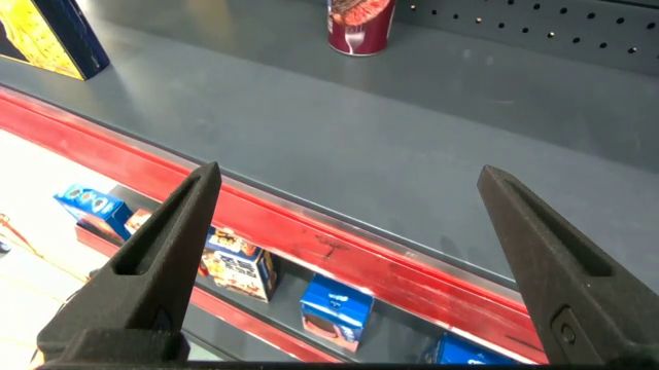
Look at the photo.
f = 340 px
**Checking: how far is the surface at (332, 301) from my camera right now?
(A) 222 mm
(B) 436 mm
(C) 856 mm
(D) 1681 mm**
B

**How much larger is the depth of the surface at (208, 134) than that of the surface at (148, 311)?
(A) 228 mm
(B) 435 mm**
A

**How far into the scene is the surface at (311, 216), counting from the camera?
(A) 262 mm
(B) 418 mm
(C) 666 mm
(D) 1063 mm**
A

**From where the camera stands, is the surface at (459, 265) or the surface at (615, 169) closer?
(A) the surface at (615, 169)
(B) the surface at (459, 265)**
B

**If you stretched a string from the surface at (208, 134) straight to the surface at (148, 311), how long would it be?
(A) 385 mm
(B) 597 mm
(C) 249 mm**
C

